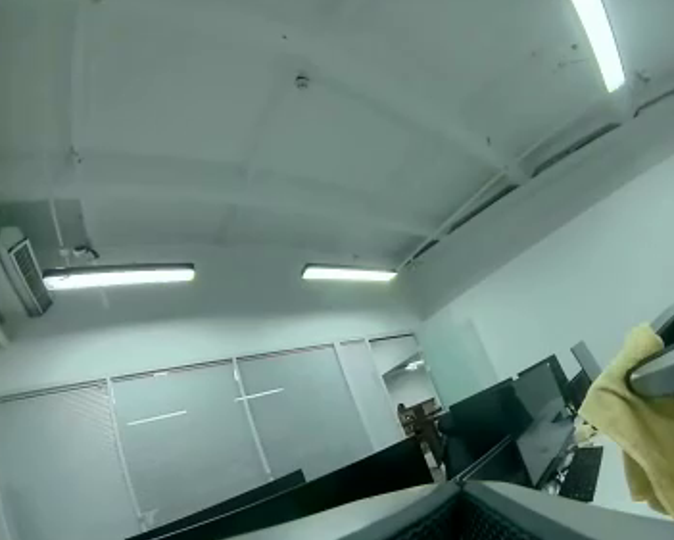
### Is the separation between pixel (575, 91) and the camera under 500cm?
yes

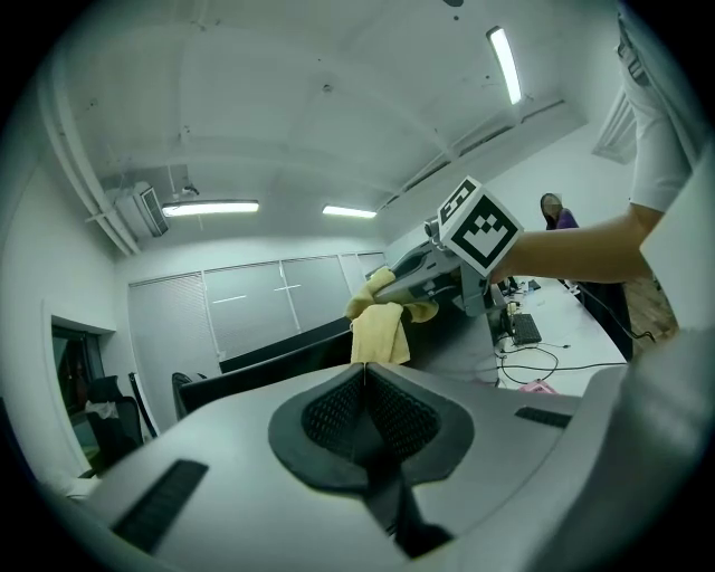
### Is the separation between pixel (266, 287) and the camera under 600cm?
yes

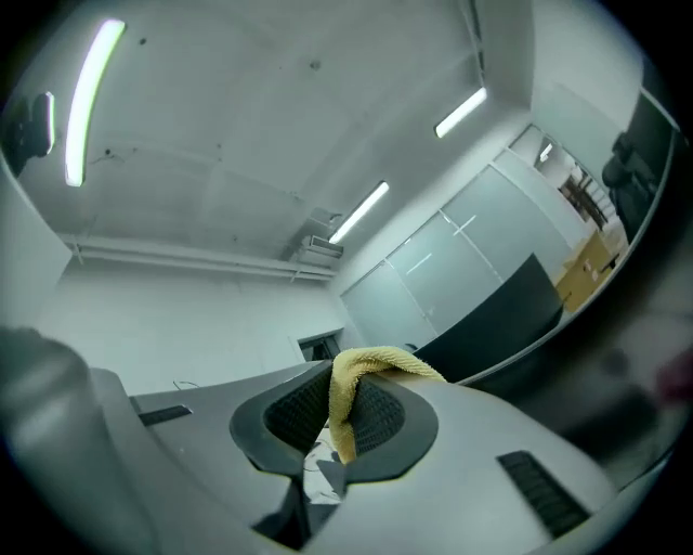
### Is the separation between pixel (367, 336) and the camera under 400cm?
yes

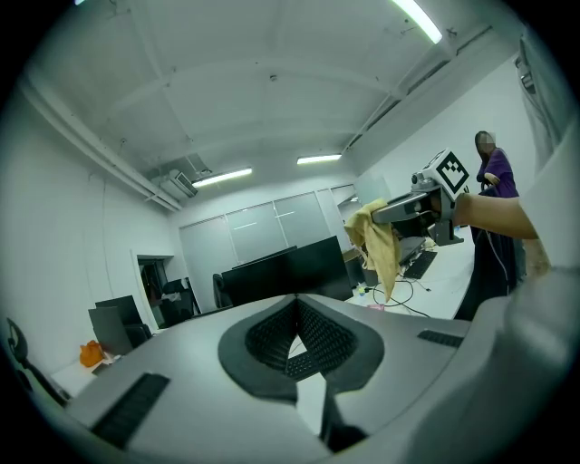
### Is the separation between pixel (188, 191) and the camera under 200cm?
no

